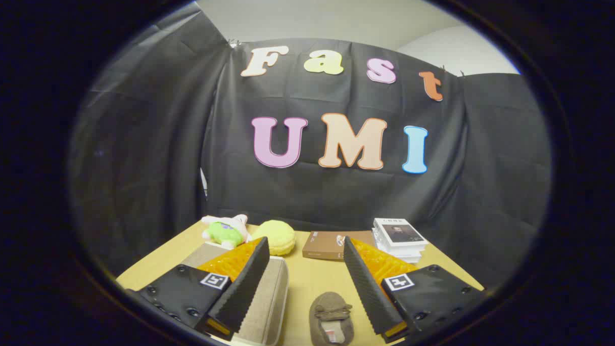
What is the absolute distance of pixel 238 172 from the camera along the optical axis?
92.1 centimetres

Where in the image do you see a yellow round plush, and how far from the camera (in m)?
[277, 236], 0.515 m

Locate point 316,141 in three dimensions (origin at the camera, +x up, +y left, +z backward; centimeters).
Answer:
(19.7, -4.9, -88.7)

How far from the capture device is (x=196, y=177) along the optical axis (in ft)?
2.85

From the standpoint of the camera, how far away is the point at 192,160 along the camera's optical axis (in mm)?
820

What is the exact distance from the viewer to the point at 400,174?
0.87 metres

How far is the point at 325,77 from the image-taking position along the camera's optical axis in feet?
2.80

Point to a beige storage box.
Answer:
(267, 303)

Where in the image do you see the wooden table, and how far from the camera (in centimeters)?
(310, 278), 40.3 centimeters

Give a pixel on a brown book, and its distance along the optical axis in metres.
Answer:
[330,244], 0.543 metres

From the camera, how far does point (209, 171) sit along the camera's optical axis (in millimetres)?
898

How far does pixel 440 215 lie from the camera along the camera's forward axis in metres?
0.84

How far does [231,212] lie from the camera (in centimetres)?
94.7

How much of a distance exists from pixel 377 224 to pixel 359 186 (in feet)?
0.96

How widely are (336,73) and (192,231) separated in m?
1.26

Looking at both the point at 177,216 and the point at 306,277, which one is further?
the point at 177,216

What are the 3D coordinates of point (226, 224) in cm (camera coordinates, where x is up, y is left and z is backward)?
(-21.4, 29.8, -52.6)

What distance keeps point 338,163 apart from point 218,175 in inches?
28.79

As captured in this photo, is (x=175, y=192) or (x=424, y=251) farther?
(x=175, y=192)

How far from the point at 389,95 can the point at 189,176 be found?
1353 millimetres

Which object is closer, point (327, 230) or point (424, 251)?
point (424, 251)
